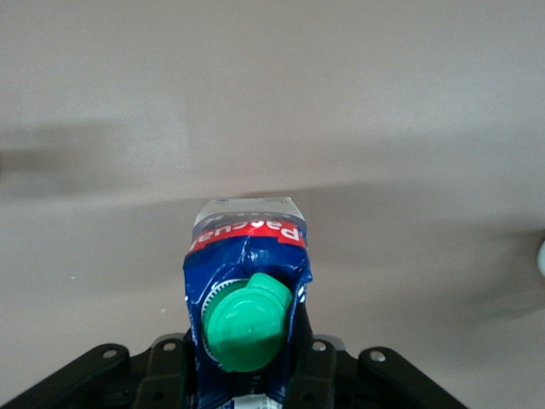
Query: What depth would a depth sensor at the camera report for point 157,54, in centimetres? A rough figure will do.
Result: 34cm
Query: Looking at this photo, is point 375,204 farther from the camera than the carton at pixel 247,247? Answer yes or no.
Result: yes
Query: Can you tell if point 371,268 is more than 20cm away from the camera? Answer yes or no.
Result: yes
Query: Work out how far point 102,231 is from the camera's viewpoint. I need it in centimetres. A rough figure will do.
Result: 37cm
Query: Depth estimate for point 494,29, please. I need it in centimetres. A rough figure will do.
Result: 35cm
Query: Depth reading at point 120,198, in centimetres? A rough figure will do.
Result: 36cm
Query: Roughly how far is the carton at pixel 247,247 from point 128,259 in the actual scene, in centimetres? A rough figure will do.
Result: 30cm
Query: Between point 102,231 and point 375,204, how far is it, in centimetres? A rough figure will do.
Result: 31cm
